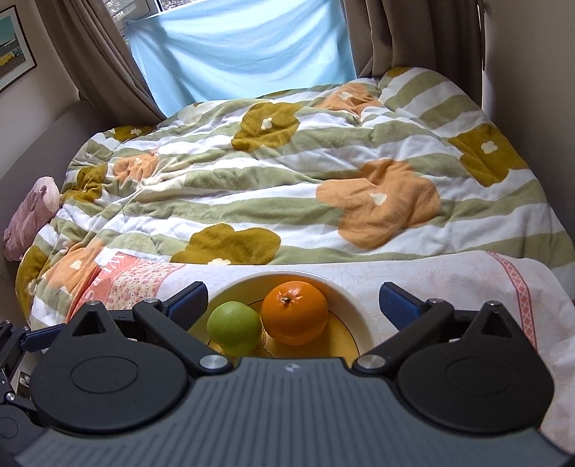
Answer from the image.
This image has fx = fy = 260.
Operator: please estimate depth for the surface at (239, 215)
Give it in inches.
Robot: The camera is 26.1 in from the surface at (239, 215).
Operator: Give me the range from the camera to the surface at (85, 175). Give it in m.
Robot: About 0.954 m from the camera.
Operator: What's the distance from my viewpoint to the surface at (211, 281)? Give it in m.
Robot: Around 0.335 m.
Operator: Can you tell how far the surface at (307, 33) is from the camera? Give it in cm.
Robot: About 107.5 cm from the camera.
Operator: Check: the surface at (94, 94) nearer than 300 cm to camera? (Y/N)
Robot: Y
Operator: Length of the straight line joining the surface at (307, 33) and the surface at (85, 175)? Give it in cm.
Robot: They're about 124.8 cm apart.
